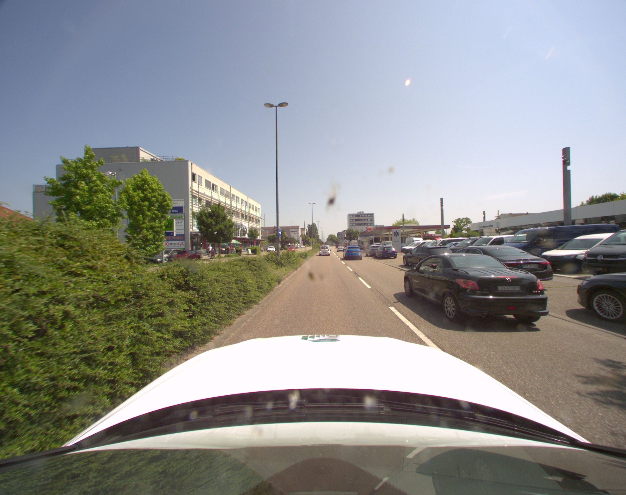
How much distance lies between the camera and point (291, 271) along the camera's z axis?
519 inches

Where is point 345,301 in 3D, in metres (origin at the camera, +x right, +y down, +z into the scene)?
(0.80, 1.55, 6.60)

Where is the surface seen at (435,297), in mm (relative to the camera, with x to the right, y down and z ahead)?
(2726, 1181, 5426)

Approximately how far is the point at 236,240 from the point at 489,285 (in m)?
46.2

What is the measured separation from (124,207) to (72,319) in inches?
682

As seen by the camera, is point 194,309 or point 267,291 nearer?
point 194,309

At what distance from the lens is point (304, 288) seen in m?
8.61

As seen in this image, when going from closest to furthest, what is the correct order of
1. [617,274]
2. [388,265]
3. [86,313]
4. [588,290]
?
[86,313]
[617,274]
[588,290]
[388,265]

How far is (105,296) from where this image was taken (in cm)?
221

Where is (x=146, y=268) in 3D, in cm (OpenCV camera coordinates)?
(-208, 27, 285)

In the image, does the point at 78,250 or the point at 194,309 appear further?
the point at 194,309

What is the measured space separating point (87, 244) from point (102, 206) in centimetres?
1613

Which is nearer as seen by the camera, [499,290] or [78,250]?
[78,250]

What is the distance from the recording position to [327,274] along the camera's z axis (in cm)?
1310

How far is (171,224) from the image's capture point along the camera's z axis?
68.2 ft

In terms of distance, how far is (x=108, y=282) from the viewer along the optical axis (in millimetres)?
2214

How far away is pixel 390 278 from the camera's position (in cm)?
1115

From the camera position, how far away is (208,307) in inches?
148

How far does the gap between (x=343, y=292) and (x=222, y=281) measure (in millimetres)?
4641

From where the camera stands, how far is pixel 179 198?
34485 mm

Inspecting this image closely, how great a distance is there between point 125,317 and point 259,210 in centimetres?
7065

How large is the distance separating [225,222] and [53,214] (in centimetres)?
3016

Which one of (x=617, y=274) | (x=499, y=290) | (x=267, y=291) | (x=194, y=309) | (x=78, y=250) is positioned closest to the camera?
(x=78, y=250)
